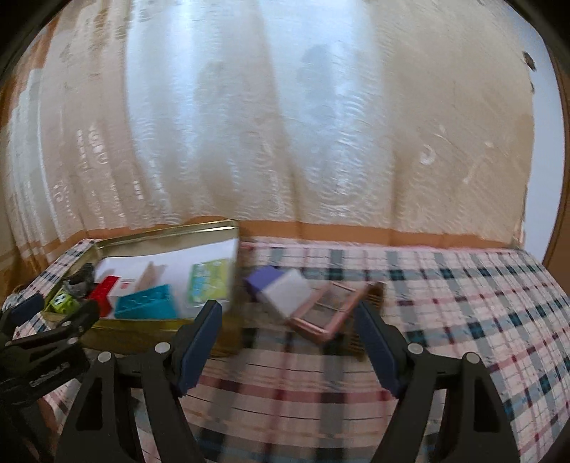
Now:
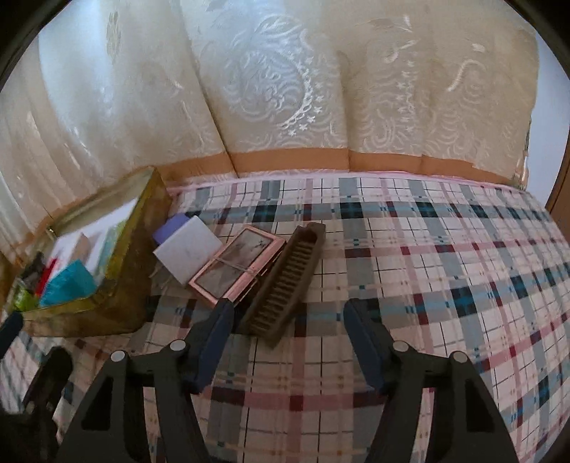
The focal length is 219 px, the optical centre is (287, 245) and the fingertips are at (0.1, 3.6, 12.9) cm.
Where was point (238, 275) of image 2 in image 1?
[333, 313]
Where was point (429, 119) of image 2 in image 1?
[449, 205]
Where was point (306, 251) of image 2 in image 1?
[377, 300]
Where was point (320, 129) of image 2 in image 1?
[374, 212]
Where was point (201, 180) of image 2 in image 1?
[269, 241]
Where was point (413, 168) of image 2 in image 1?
[435, 244]
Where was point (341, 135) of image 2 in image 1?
[387, 218]
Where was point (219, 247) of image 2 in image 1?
[312, 295]
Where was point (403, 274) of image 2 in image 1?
[436, 315]
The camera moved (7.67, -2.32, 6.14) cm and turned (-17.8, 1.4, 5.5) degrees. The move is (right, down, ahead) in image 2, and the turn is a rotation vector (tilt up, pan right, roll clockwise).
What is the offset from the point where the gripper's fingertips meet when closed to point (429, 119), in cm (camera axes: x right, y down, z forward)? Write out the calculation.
In image 1: (449, 205)
Lens distortion: too large to triangulate
Estimated depth ~ 18.5 cm
Right of the camera ~ 16.6 cm
Down from the camera ~ -14.8 cm
From the fingertips = (right, down, depth) - fingertips = (16.6, -14.8, 18.5) - (0.1, 3.6, 12.9) = (16.5, -18.4, 5.6) cm
Between the fingers? no
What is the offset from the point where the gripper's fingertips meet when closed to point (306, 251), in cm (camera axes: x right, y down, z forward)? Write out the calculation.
In image 1: (377, 300)
Lens distortion: too large to triangulate
Estimated depth ~ 15.9 cm
Right of the camera = (x - centre x) * depth / focal length = (306 - 287) * 15.9 / 219 = 1.4 cm
Down from the camera = (y - centre y) * depth / focal length = (251 - 245) * 15.9 / 219 = 0.4 cm
From the fingertips = (right, down, depth) - fingertips = (1.4, 0.4, 15.9) - (0.1, 3.6, 12.9) = (1.3, -3.2, 3.0) cm
Between the fingers? no
